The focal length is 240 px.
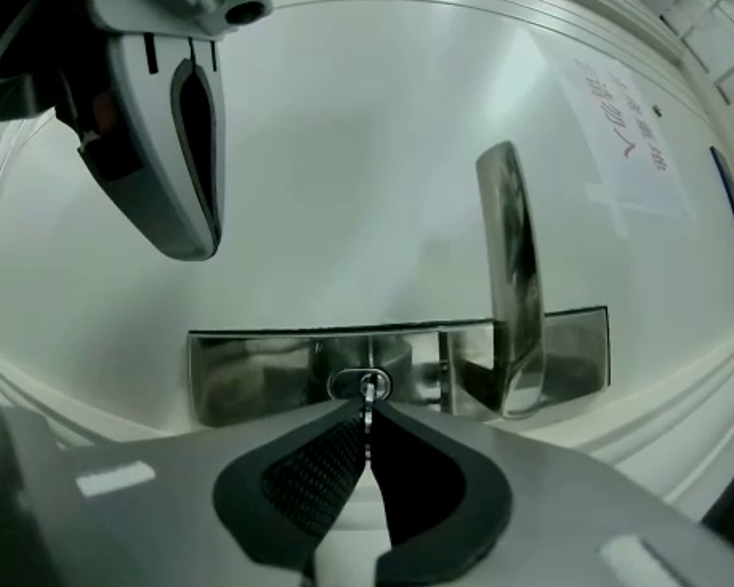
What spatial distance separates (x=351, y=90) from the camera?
179mm

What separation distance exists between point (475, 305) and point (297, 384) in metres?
0.130

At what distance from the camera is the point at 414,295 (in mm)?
161

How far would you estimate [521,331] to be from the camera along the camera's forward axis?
95mm

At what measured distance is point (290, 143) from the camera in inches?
6.86

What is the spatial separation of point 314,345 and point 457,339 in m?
0.090

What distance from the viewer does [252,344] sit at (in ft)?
0.500

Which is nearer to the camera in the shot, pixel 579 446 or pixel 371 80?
pixel 579 446

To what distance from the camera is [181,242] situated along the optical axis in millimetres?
90

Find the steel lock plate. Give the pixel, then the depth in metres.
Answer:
(247,374), 0.151 metres

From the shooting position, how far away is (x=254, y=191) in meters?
0.171

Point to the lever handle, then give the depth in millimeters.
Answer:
(512,278), 100 millimeters

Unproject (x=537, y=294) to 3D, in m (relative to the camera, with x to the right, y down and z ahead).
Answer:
(0.075, 0.001, 0.092)

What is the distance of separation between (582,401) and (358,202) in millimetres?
231

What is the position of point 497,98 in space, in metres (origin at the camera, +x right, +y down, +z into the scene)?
(0.125, -0.189, 0.176)

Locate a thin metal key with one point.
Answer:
(369,414)

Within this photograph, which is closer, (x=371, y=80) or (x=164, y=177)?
(x=164, y=177)

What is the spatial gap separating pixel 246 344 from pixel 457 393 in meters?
0.140

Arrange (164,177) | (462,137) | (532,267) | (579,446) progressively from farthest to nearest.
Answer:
(462,137), (579,446), (532,267), (164,177)

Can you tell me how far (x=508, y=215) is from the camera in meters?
0.101
